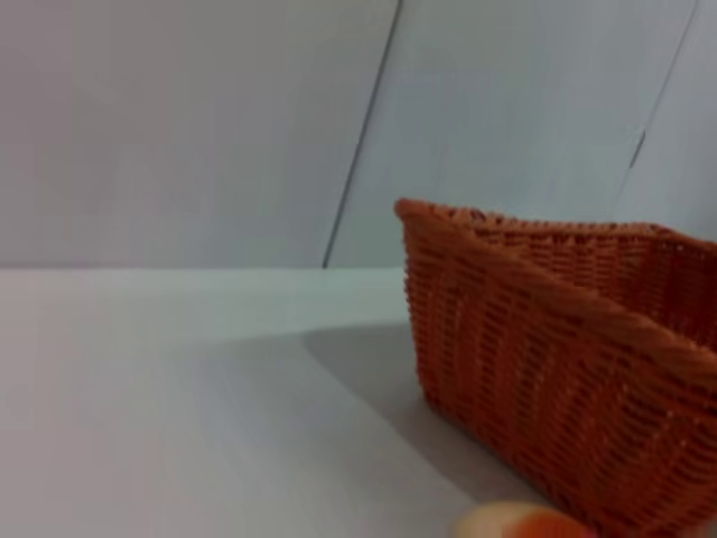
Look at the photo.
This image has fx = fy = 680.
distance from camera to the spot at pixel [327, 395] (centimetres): 32.4
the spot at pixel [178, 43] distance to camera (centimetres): 34.5
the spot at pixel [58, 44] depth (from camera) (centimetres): 31.5
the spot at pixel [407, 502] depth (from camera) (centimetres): 26.4
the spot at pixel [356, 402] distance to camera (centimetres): 32.5
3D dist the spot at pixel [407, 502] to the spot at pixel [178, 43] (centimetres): 24.4
